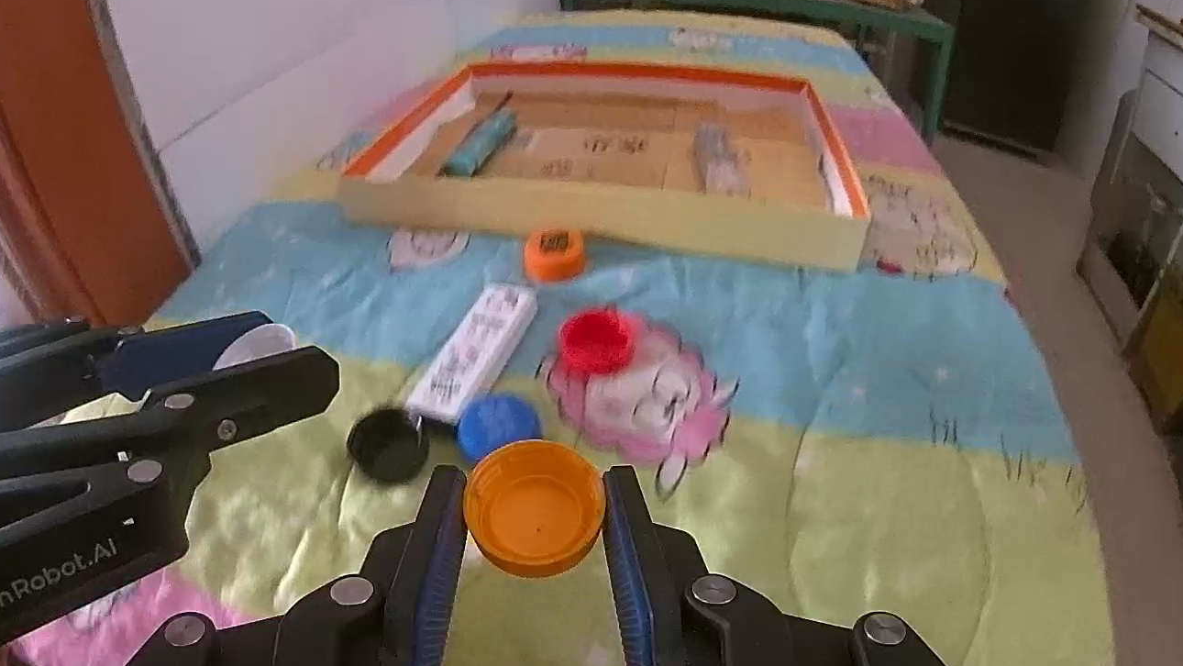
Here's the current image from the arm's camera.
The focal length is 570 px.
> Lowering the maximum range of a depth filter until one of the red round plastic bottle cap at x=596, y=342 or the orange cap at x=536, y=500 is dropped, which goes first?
the red round plastic bottle cap
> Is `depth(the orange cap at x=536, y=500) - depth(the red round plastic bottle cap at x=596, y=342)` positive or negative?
negative
